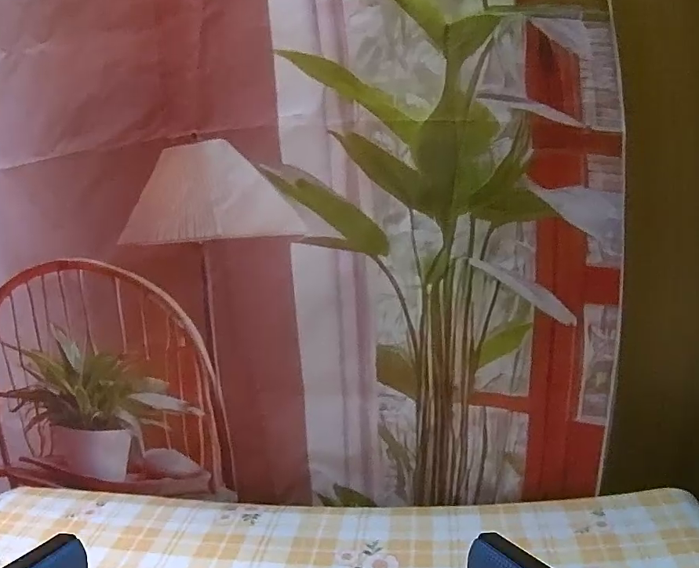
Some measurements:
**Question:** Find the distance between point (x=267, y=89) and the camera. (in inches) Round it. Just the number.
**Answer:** 26

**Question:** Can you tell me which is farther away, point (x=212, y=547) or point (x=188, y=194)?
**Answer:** point (x=188, y=194)

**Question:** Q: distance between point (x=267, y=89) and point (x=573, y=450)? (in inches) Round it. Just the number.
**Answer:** 23

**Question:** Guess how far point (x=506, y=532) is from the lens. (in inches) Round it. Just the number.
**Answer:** 24

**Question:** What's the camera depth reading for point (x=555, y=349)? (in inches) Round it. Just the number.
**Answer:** 27

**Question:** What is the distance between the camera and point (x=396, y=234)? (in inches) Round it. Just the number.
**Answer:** 27

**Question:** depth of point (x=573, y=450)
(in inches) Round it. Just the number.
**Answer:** 27

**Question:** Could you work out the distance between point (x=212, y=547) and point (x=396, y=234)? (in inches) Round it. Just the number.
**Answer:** 16

